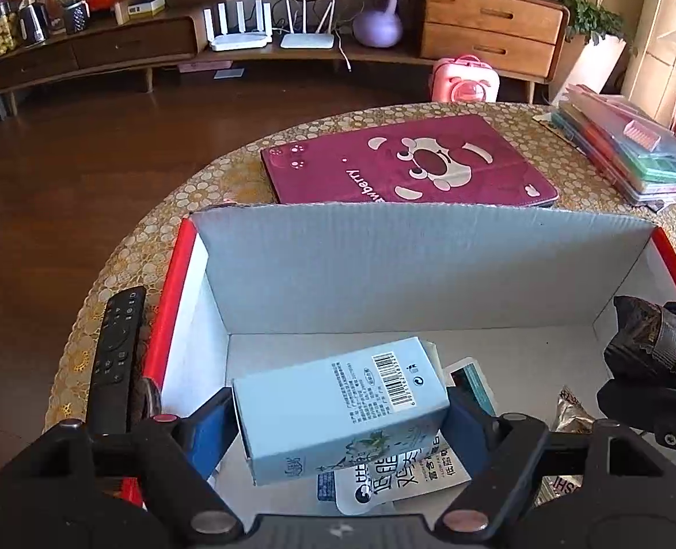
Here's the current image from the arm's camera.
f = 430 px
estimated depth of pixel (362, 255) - 238 millimetres
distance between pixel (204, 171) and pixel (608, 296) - 383 millimetres
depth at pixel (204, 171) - 418 millimetres
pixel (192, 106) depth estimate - 1533 millimetres
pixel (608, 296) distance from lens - 267 millimetres
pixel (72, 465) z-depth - 70 millimetres
